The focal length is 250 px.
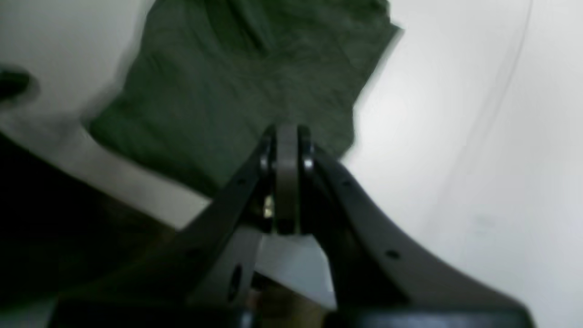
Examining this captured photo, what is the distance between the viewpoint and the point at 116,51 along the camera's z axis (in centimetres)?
27.3

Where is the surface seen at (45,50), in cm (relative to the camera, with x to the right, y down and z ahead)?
(-29.6, -13.6, 29.4)

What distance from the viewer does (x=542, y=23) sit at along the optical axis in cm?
19.0

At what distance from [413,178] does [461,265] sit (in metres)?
0.077

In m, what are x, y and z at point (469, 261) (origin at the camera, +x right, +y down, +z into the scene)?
(0.140, 0.076, 0.195)

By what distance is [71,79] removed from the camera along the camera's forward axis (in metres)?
0.283

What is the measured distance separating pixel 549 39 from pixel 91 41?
439 millimetres

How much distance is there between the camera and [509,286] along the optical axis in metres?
0.190

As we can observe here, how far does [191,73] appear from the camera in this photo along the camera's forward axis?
0.242 metres

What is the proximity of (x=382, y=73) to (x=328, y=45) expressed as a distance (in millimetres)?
53

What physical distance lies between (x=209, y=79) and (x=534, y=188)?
0.288 metres

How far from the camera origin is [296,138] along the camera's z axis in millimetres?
103

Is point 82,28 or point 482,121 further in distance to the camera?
point 82,28

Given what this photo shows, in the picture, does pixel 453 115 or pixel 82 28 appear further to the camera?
pixel 82 28

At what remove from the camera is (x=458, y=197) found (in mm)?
199

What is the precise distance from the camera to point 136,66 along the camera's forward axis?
0.256 m

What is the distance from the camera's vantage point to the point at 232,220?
0.219ft

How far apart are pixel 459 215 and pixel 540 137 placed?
3.34 inches

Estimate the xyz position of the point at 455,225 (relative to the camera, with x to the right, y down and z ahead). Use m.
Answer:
(0.130, 0.049, 0.198)

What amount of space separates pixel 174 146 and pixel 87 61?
160 mm

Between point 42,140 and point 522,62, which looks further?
point 42,140
